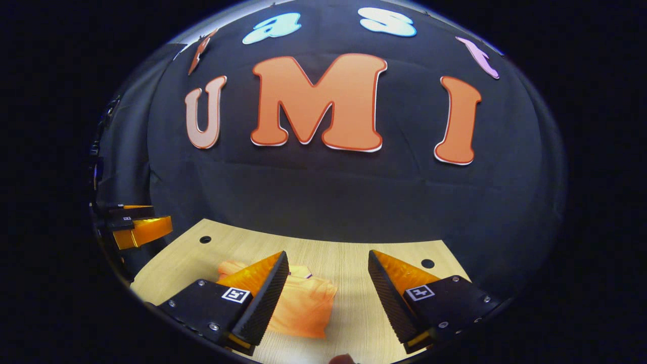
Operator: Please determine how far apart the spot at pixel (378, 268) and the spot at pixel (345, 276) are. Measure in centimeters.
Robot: around 35.6 centimeters
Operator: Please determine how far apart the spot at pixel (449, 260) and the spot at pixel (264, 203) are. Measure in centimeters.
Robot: around 69.1 centimeters
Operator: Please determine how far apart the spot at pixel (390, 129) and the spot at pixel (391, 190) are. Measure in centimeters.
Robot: around 19.0 centimeters
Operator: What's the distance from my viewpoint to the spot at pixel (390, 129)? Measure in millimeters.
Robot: around 360 millimeters
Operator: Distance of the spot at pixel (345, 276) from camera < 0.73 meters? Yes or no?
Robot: yes
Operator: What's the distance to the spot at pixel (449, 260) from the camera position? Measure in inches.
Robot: around 15.0 inches
